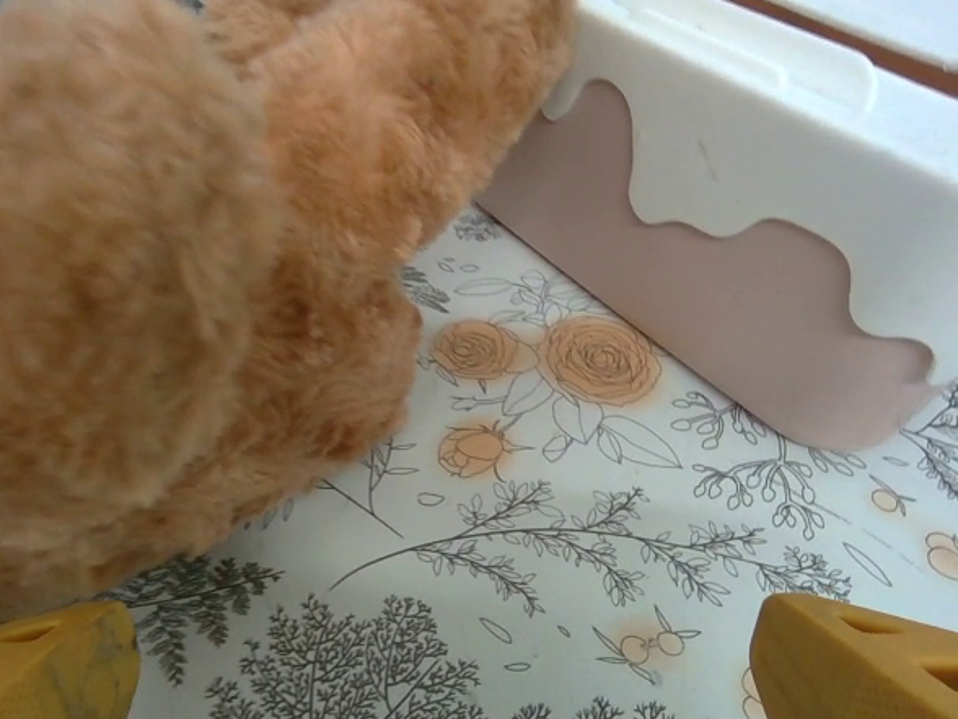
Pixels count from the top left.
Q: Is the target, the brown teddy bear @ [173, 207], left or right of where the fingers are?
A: left
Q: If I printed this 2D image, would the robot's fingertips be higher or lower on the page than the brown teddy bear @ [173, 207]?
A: lower
